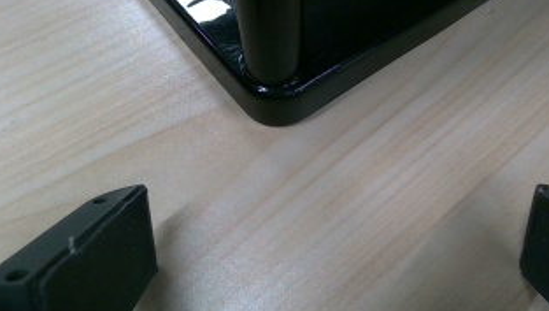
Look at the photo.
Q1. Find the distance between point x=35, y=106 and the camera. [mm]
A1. Around 125 mm.

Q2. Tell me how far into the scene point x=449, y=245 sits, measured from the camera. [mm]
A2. Around 95 mm.

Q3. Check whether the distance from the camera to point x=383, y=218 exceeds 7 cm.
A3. Yes.

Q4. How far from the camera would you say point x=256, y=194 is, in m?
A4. 0.106 m, roughly.

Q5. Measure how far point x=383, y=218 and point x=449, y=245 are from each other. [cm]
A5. My estimate is 1.8 cm.

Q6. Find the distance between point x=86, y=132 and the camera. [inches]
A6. About 4.7 in.

